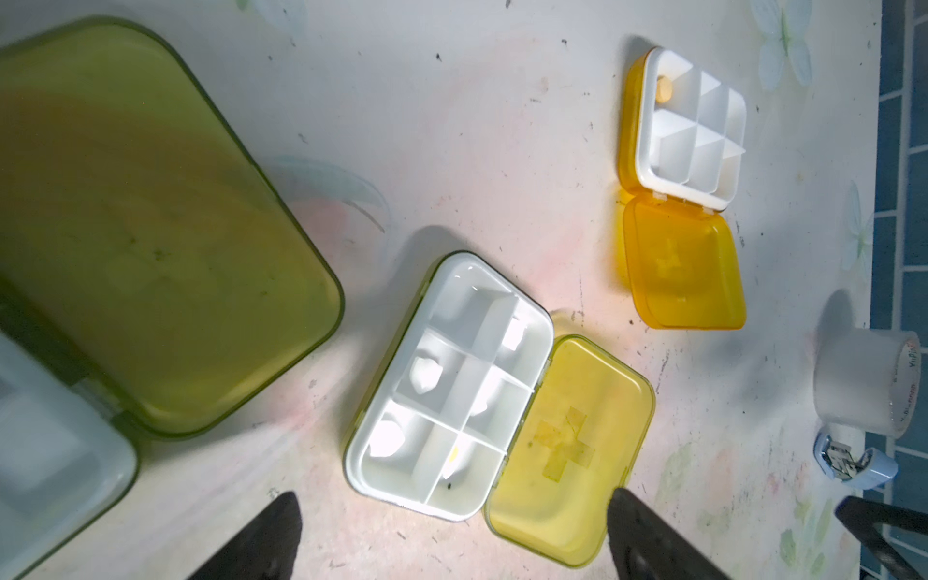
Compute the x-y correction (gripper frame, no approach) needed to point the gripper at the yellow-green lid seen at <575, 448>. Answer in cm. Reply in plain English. The gripper should go 6.8 cm to the right and 5.8 cm down.
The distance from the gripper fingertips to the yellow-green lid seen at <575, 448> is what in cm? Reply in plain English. About 11.1 cm straight-line.
